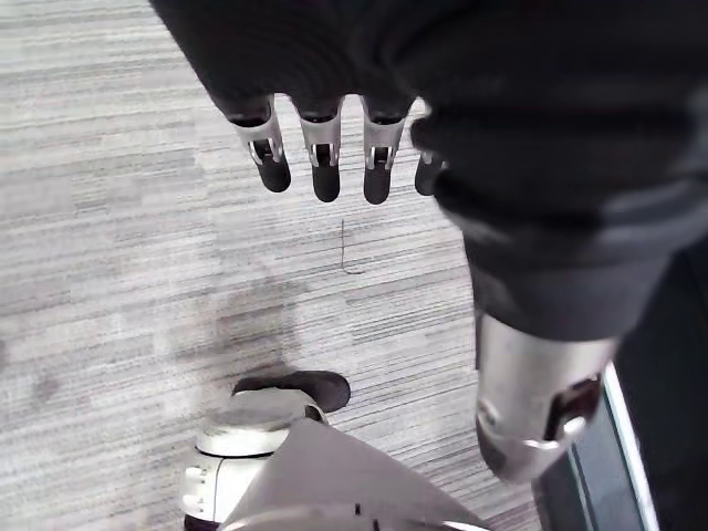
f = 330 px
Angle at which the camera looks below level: 73°
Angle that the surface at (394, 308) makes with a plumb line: 90°
